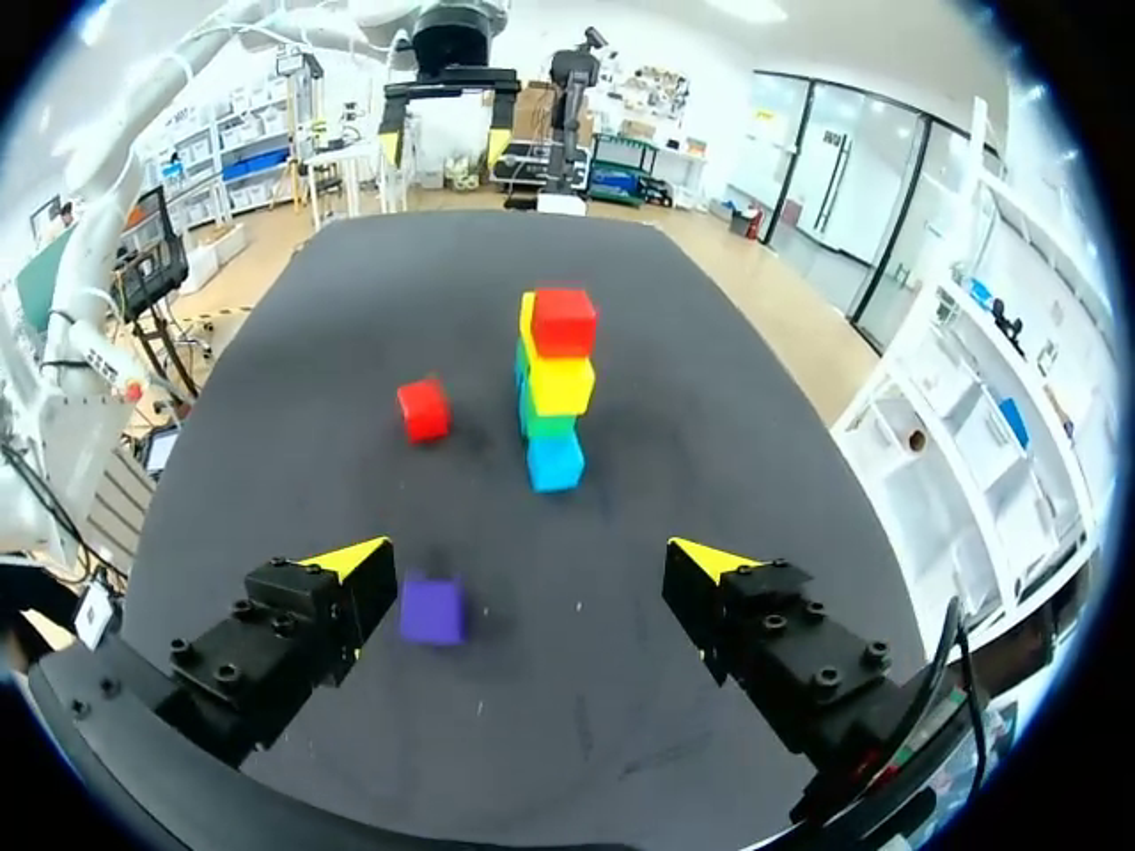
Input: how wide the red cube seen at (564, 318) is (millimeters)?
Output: 34 mm
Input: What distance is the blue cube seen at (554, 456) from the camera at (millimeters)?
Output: 240 mm
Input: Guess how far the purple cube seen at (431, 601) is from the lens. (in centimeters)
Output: 16.6 cm
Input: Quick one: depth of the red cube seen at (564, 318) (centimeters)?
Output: 19.4 cm
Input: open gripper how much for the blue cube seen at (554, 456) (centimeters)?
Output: 3.5 cm
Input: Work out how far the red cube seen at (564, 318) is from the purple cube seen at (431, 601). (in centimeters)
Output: 16.3 cm
